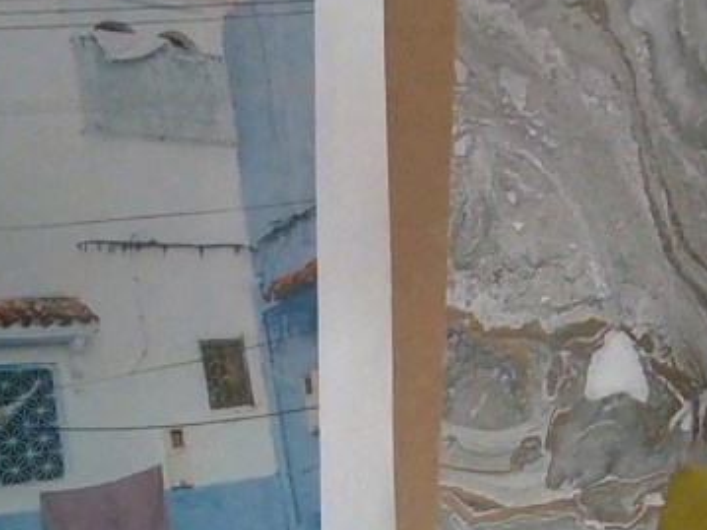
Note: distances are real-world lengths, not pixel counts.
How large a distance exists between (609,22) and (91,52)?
0.428 ft

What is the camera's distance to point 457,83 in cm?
17.5

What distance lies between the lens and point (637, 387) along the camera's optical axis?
0.204 metres

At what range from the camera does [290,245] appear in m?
0.154

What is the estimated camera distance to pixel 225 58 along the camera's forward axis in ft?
0.479

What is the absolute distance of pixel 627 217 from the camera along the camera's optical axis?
7.95 inches

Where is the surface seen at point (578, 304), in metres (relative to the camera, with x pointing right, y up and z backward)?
(0.054, -0.009, -0.194)

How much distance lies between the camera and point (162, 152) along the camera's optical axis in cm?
14.0

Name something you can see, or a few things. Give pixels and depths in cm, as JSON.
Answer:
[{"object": "brown backing board", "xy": [426, 144], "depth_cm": 16.9}]

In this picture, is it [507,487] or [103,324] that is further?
[507,487]

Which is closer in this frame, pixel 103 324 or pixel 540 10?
pixel 103 324

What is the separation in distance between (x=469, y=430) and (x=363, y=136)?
70 millimetres

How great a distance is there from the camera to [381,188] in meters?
0.163

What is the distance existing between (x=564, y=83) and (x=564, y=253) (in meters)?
0.041

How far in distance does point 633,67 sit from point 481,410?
9.6cm

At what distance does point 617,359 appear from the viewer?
201 mm

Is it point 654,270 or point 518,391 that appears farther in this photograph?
point 654,270

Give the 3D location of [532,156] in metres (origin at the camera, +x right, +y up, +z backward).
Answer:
(0.042, 0.026, -0.186)
